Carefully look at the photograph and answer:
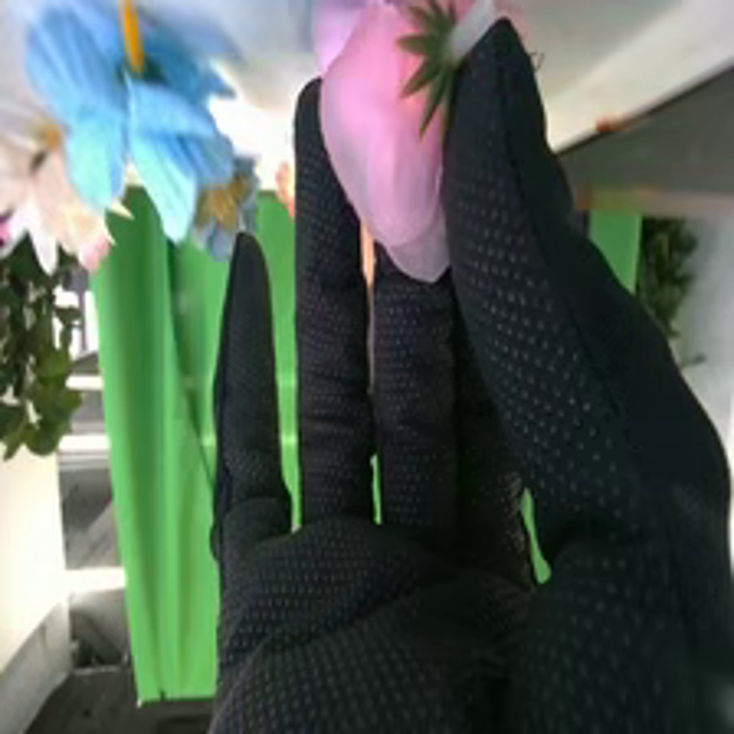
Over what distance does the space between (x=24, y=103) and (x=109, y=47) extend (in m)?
0.098

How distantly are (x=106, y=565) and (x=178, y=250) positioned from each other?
7.619 ft

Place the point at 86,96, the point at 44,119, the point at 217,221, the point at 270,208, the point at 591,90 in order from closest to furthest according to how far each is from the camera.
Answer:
the point at 86,96
the point at 591,90
the point at 44,119
the point at 217,221
the point at 270,208

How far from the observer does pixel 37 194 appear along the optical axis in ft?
0.555

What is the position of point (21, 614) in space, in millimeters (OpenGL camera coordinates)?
(-2222, -895, -2343)

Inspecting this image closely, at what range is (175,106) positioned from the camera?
9.5 centimetres

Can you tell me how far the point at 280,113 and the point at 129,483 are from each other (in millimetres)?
1446

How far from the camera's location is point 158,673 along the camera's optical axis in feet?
4.529

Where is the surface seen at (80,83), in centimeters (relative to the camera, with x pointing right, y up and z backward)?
(-7.0, 3.8, -8.8)

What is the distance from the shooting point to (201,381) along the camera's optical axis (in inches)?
53.59

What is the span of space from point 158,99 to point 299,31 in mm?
38

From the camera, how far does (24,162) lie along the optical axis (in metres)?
0.169

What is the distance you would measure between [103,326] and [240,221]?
4.401 feet

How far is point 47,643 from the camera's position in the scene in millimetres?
2531

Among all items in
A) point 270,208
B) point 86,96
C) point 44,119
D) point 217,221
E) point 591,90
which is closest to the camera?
point 86,96

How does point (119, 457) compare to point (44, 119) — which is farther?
point (119, 457)

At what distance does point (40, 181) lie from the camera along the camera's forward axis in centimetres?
16.9

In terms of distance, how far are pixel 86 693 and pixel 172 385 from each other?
2.177 meters

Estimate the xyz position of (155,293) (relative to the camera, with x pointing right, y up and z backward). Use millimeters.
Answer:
(-762, 142, -1305)

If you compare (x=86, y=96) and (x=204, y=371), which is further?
(x=204, y=371)

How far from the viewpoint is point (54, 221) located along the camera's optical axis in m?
0.173

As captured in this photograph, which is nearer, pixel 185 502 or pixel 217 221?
pixel 217 221

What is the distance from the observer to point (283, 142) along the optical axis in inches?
7.62
